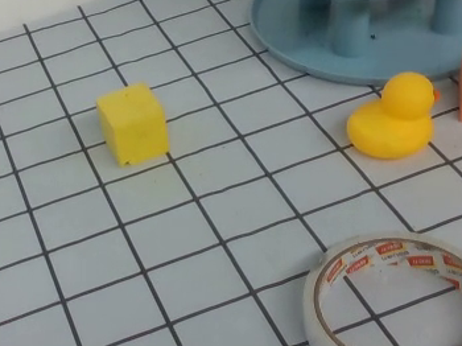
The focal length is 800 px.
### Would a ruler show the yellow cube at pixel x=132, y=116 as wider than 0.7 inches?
yes

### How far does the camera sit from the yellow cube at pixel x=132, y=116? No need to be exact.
19 inches

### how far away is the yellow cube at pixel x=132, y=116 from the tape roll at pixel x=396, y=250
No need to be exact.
7 inches

